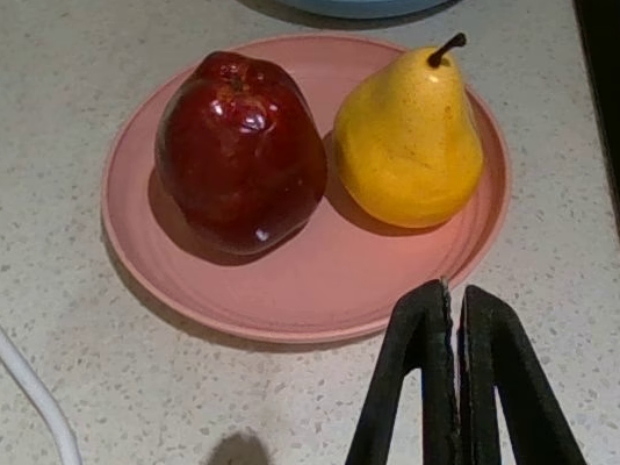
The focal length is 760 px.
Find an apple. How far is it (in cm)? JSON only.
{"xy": [243, 158], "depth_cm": 30.5}
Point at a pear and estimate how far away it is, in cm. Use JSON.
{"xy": [408, 150], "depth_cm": 32.2}
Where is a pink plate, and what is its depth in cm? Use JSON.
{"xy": [315, 292], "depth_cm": 34.1}
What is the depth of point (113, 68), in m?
0.417
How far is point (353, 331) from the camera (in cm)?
31.8
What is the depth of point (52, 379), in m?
0.320
